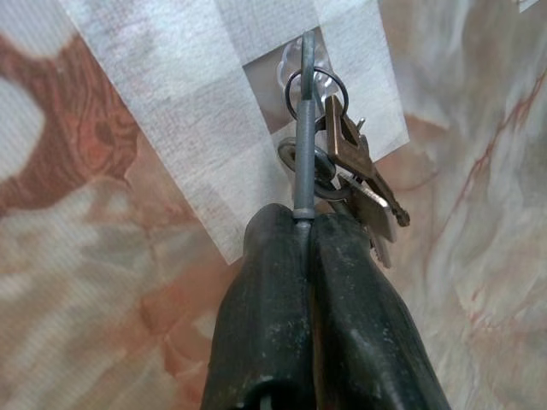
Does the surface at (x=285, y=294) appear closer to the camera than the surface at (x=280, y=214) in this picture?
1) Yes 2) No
1
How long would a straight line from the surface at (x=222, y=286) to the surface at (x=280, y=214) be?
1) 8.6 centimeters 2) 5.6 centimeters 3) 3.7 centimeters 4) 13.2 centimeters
3
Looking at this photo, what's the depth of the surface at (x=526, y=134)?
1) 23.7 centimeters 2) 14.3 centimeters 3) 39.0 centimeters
1
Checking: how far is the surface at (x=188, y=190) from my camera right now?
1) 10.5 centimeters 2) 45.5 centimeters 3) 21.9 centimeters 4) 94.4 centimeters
1
